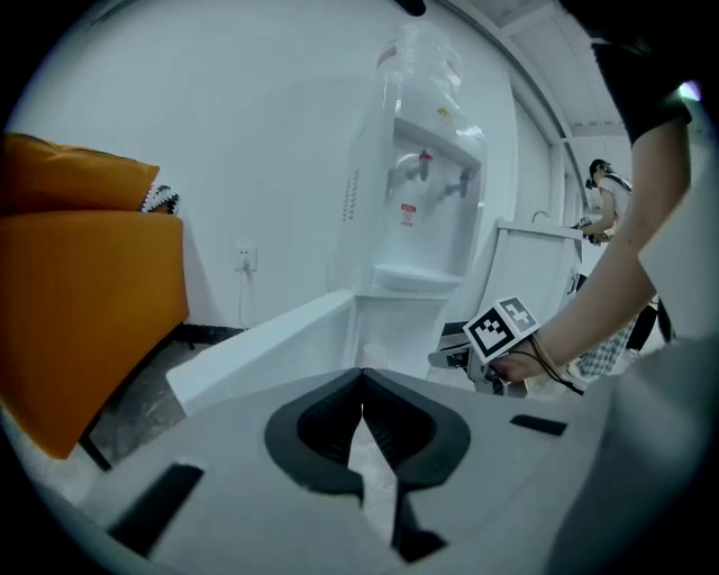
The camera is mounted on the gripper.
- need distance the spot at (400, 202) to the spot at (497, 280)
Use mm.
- 1003 mm.
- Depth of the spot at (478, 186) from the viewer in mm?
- 327 mm.
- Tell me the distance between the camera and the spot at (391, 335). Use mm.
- 405 mm.
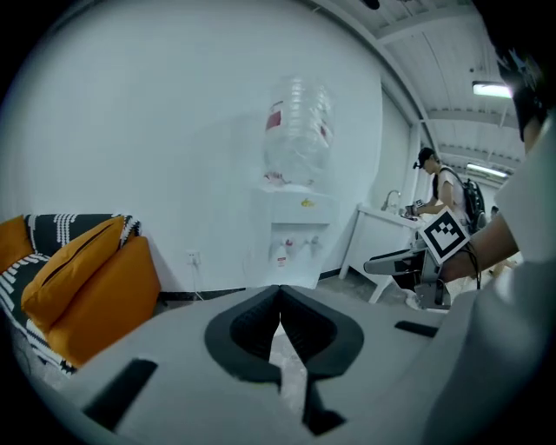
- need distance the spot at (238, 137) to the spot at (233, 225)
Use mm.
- 482 mm.
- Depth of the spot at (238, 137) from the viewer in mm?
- 598 mm.
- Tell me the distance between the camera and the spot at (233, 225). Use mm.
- 736 mm.
